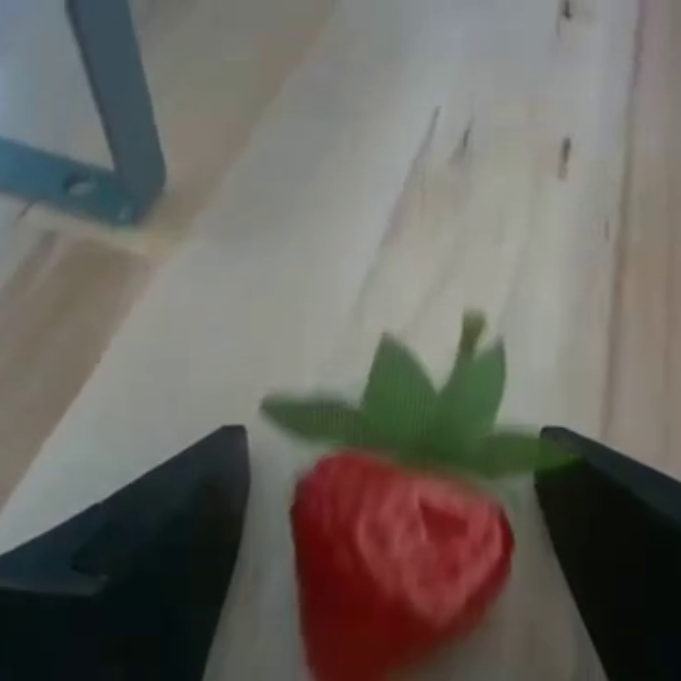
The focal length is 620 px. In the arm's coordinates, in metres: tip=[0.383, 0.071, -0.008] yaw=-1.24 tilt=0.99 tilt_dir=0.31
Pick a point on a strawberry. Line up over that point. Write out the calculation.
Strawberry: at (400, 540)
Spot straight below the gripper: (402, 453)
Offset right in the image ≈ -0.003 m
Offset up in the image ≈ -0.022 m
Image right, in the arm's axes = (cos(yaw), sin(yaw)) = (cos(-1.24), sin(-1.24)) = (0.325, -0.946)
Image up, in the arm's axes = (-sin(yaw), cos(yaw)) = (0.946, 0.325)
Move = offset right · image right + offset up · image up = -0.003 · (0.325, -0.946) + (-0.022) · (0.946, 0.325) = (-0.022, -0.004) m
Target = tip + move = (0.383, 0.071) + (-0.022, -0.004) = (0.361, 0.067) m
Length of the move = √((-0.022)² + (-0.004)²) = 0.022 m
Already lined up (within 0.02 m)? 0.022 ≥ 0.02, so no
